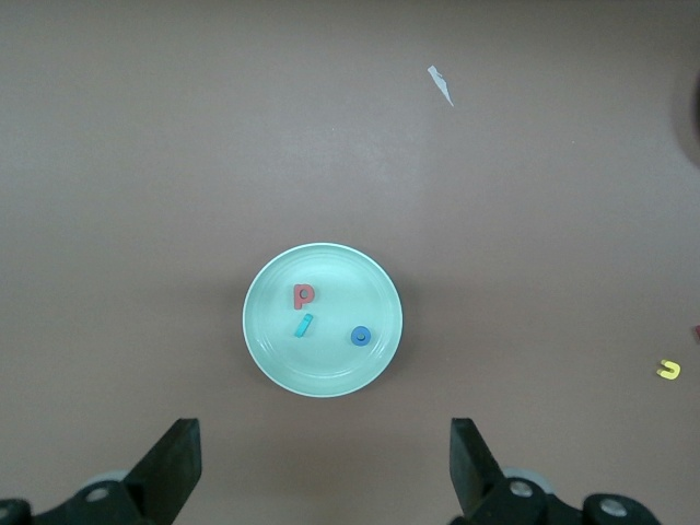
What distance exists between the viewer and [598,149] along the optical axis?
1.745ft

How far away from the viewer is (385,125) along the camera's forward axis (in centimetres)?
52.1

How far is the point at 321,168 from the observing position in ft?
1.73

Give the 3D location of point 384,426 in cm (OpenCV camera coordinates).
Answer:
(4.2, 21.6, 57.4)

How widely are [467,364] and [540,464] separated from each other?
184 millimetres

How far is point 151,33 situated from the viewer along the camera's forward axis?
499mm

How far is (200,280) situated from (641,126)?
591mm

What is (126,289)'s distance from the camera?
1.770ft

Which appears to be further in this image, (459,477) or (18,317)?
(18,317)

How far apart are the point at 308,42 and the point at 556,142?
32.9 centimetres

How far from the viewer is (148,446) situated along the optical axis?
570 mm

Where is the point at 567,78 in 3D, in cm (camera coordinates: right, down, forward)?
(26.4, -23.4, 51.9)

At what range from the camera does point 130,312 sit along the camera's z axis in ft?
1.78

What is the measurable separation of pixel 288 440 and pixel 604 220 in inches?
20.03

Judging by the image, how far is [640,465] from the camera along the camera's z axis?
1.951 feet

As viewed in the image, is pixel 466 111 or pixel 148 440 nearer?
pixel 466 111

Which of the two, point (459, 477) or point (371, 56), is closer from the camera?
point (459, 477)
